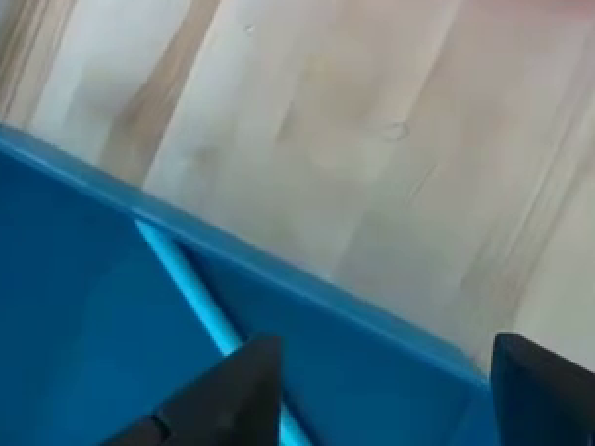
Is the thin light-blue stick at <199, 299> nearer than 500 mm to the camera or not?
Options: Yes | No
Yes
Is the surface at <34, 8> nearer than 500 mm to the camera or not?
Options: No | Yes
Yes
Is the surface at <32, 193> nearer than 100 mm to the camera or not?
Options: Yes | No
No
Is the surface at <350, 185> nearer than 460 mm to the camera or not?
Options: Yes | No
Yes
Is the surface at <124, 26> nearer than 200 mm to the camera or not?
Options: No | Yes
No
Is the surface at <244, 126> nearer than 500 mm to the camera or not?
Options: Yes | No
Yes
